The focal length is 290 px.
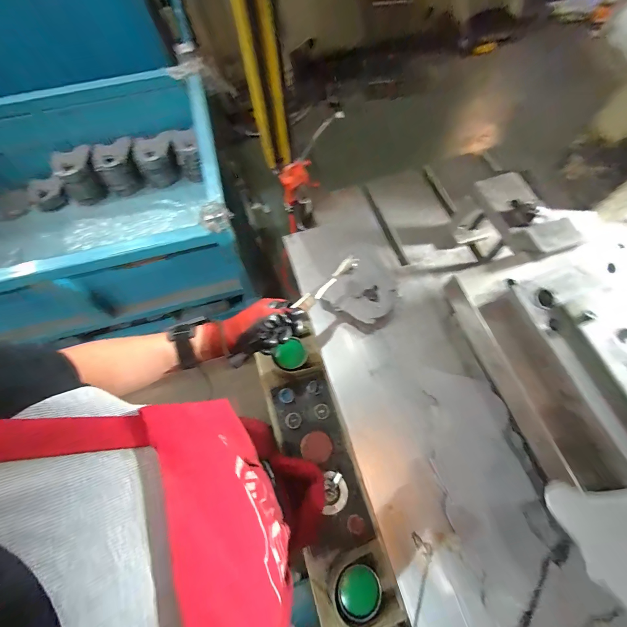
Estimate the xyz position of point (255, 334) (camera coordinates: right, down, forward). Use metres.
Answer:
(-0.085, 0.031, 0.429)

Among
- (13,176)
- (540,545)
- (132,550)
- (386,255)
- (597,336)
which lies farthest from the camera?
(13,176)

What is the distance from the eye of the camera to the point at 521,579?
16.48 inches

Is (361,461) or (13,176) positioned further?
(13,176)

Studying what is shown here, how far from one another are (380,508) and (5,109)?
1436 mm

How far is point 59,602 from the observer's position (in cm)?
14.0

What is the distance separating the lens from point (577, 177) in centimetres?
64.1

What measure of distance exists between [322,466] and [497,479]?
29.0cm

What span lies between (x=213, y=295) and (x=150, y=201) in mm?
433

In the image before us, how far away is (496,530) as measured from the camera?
44.2 cm

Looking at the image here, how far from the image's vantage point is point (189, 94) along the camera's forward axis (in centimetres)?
99.6

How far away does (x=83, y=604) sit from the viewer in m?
0.144

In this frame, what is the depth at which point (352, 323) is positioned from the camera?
0.578 m

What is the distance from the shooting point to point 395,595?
494 mm

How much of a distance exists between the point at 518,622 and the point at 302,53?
2.471 metres

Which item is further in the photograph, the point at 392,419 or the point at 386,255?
the point at 386,255

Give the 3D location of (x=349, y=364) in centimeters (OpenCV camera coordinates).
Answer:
(7.0, 9.7, 56.7)

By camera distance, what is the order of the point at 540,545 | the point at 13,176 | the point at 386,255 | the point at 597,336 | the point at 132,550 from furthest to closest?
the point at 13,176, the point at 386,255, the point at 540,545, the point at 597,336, the point at 132,550

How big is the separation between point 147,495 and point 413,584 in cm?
44.5

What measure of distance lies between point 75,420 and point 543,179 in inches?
37.66

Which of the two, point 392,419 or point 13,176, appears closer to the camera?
point 392,419

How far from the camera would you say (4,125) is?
35.14 inches

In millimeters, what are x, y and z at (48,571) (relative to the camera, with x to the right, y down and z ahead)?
(-129, 125, 143)
